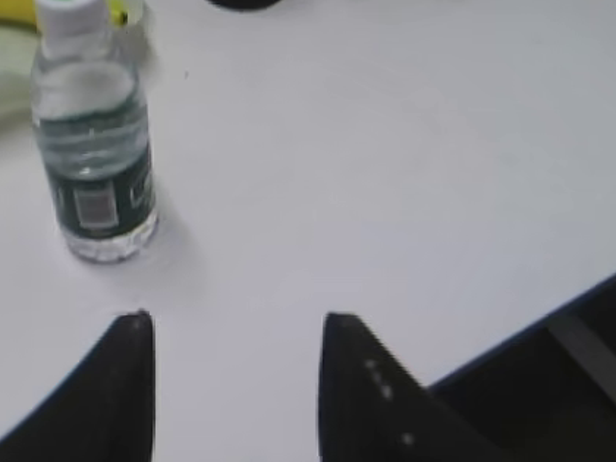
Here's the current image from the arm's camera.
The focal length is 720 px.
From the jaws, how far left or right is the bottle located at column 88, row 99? Left 65 mm.
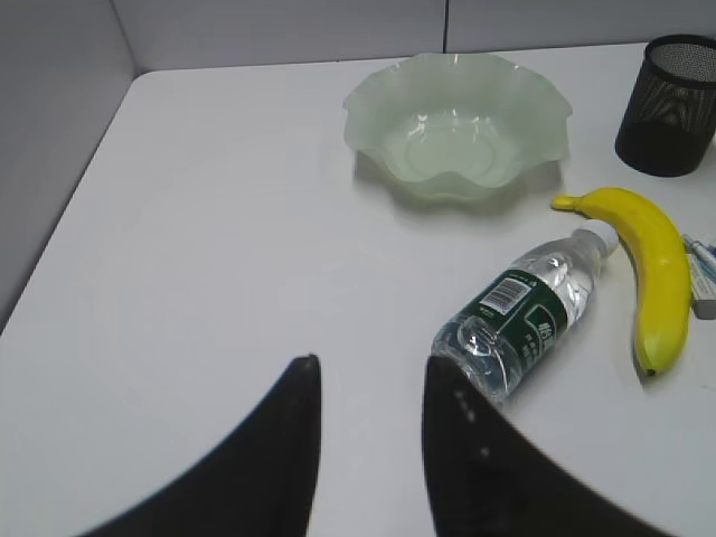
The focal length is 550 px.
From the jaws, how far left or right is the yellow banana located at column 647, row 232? Right 218 mm.
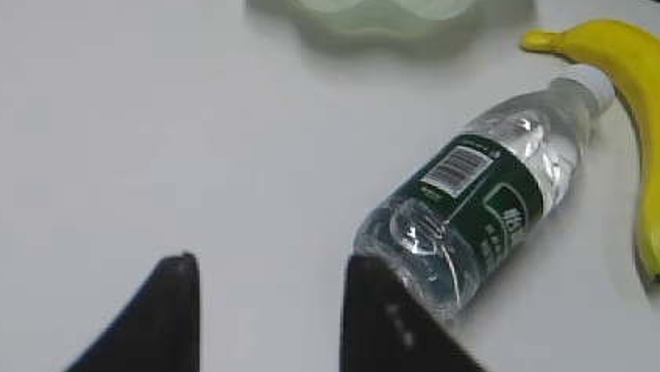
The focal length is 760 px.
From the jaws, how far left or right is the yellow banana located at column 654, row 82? Right 219 mm.
